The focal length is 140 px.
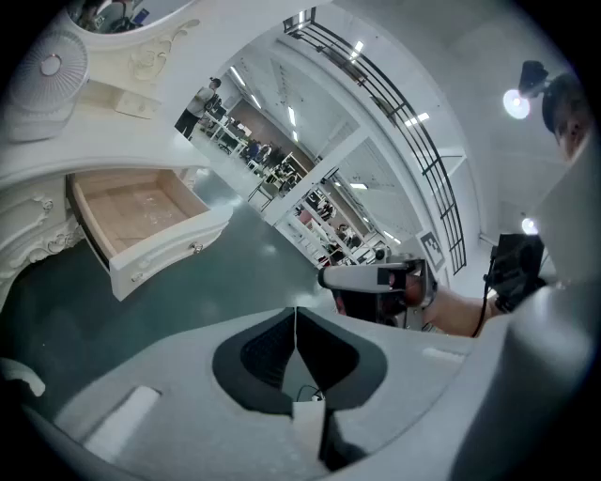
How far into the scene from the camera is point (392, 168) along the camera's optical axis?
226.4 cm

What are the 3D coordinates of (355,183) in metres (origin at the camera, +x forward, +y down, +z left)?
(3.941, -1.707, -1.738)

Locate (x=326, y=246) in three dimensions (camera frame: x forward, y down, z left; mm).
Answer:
(3309, 155, -675)

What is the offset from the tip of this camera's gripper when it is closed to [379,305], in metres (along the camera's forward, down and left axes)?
(0.063, 0.039, -0.107)

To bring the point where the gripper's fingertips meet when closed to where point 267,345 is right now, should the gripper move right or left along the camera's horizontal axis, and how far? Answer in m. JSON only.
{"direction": "left", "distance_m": 0.026}

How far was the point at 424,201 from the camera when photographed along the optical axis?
2399mm

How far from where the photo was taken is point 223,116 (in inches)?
156.44

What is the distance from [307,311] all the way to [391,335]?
5.7 cm

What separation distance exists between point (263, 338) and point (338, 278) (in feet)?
0.312

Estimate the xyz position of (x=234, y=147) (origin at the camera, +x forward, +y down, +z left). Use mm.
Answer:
(4575, -3509, 2411)

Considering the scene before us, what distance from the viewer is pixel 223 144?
447.3 centimetres

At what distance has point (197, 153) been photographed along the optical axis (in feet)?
1.460

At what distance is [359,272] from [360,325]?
0.071 metres

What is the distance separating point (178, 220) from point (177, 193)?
9.5 cm

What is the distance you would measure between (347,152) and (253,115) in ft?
16.446

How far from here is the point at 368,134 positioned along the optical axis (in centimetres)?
194.4

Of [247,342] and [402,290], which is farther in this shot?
[402,290]

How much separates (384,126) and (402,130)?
2.420 ft

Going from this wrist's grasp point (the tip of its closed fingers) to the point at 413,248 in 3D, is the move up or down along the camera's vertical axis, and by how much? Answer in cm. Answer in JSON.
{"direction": "up", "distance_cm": 4.2}

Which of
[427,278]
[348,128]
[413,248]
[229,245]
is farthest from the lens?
[348,128]

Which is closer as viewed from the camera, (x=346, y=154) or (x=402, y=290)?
(x=402, y=290)

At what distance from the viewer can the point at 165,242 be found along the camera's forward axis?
19.8cm

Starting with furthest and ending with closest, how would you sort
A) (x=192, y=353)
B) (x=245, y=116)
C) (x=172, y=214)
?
(x=245, y=116) > (x=172, y=214) > (x=192, y=353)

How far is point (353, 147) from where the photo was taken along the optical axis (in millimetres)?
2034

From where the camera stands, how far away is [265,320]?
83mm

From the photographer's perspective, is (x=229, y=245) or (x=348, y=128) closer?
(x=229, y=245)

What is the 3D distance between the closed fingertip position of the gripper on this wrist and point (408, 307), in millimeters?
135
